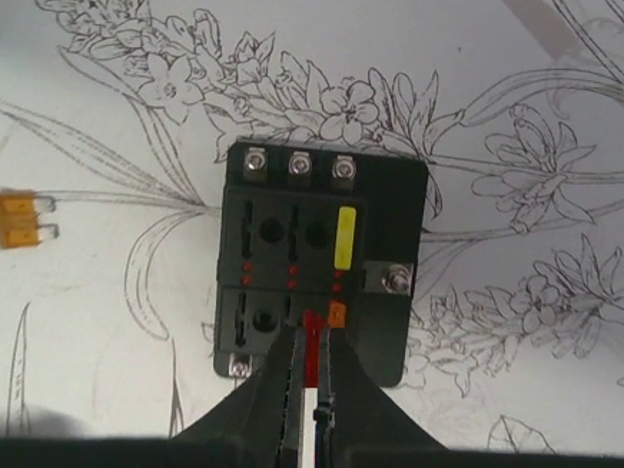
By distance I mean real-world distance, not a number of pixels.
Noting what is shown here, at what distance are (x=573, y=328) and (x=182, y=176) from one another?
159 mm

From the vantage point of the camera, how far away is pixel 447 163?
0.20m

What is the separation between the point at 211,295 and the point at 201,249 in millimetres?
17

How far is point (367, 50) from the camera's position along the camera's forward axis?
7.80 inches

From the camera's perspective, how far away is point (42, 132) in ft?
0.64

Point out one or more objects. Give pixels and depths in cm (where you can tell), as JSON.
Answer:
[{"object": "orange fuse", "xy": [337, 314]}, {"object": "black fuse box", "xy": [285, 264], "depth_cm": 18.5}, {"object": "yellow fuse", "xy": [347, 236], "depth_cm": 17.7}, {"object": "red fuse", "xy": [312, 345], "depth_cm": 12.8}]

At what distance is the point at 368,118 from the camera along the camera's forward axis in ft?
0.66

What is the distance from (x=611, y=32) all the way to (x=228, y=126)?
5.51 inches

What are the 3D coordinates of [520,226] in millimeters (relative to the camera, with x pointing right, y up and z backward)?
(78, 3, -209)

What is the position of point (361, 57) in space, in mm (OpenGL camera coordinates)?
(17, 60, -198)

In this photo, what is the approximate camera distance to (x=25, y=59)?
0.19m

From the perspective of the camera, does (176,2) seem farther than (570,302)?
No

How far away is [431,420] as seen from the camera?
217 mm

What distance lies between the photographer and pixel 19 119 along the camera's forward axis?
7.65 inches

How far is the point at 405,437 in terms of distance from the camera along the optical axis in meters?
0.08

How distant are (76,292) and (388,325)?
0.11 meters

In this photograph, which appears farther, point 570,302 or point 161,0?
point 570,302
